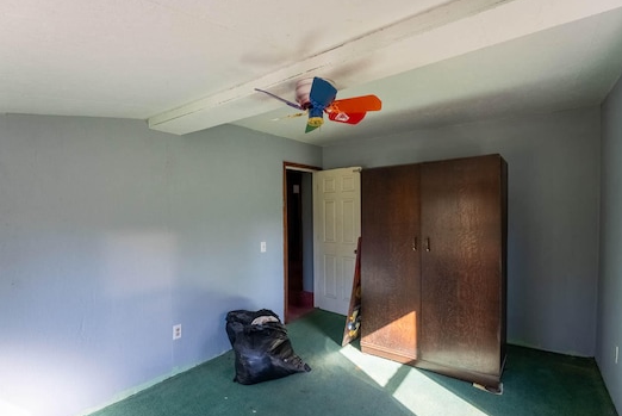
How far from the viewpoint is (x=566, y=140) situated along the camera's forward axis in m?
2.73

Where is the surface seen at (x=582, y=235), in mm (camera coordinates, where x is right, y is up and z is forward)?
(2360, -243, 2670)

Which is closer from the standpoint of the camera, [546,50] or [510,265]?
[546,50]

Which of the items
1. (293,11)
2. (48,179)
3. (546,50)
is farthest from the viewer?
(48,179)

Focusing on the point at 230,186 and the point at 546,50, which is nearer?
the point at 546,50

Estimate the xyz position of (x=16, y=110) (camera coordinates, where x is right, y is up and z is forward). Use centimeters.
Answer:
(-166, 55, 180)

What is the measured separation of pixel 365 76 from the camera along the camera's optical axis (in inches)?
57.8

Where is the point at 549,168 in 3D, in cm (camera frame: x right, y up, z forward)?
(216, 35, 280)

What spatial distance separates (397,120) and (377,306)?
5.87ft

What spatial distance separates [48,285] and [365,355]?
249 centimetres

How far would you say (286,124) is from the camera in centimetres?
311

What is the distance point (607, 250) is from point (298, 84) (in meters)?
2.58

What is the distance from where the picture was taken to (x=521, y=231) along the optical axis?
2908mm

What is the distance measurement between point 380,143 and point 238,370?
280cm

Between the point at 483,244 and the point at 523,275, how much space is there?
37.6 inches

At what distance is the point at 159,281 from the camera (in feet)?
8.11

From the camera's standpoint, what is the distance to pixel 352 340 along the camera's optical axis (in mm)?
3139

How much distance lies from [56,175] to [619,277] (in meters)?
3.64

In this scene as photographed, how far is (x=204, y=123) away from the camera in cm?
224

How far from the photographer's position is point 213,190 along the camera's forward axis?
2.91 metres

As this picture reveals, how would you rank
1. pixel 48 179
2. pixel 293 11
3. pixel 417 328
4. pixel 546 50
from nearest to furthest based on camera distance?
pixel 293 11, pixel 546 50, pixel 48 179, pixel 417 328

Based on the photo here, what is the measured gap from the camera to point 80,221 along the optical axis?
208 cm

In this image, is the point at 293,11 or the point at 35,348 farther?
the point at 35,348
